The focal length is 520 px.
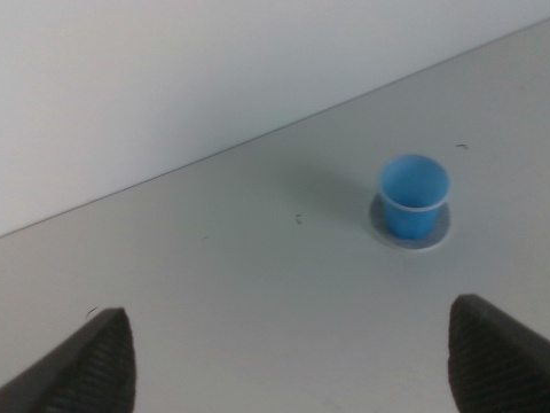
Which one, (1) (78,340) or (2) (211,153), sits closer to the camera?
(1) (78,340)

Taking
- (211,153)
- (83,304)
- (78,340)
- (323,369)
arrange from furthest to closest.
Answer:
(211,153) > (83,304) > (323,369) > (78,340)

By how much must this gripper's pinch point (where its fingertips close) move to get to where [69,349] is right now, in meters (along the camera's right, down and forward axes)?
(-0.043, -0.005, -0.023)

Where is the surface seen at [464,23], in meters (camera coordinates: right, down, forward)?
(0.251, -0.242, 0.689)

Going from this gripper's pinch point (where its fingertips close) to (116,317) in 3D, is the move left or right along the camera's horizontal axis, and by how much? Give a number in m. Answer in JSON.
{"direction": "left", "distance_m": 0.038}

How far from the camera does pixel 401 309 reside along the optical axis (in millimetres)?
526

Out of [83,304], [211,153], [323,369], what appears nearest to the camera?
[323,369]

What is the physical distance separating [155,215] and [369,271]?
266mm

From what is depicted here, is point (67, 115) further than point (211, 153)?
No

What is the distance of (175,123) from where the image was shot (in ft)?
2.026

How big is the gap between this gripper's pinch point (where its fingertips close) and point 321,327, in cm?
41.8

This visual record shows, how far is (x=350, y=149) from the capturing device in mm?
659

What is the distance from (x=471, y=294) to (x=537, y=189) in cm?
16.6

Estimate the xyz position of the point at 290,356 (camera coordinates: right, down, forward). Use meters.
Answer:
(0.015, 0.148, 0.513)

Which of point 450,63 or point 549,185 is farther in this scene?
point 450,63

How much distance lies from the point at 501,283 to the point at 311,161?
0.855 feet

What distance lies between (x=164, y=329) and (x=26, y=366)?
0.485ft

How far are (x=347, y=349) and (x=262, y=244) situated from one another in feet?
0.497

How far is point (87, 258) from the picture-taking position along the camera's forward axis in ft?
2.007

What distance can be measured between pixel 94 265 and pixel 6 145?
16.1 centimetres

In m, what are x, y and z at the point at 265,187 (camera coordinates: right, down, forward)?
(-0.012, -0.023, 0.636)

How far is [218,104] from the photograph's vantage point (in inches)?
24.48

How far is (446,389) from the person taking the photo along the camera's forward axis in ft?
1.558

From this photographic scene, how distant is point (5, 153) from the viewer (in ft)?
1.823

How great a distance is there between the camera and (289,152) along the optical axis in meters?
0.666

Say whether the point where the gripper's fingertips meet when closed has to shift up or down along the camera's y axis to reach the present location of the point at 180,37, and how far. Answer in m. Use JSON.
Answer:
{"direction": "up", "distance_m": 0.204}

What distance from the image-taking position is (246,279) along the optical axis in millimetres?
567
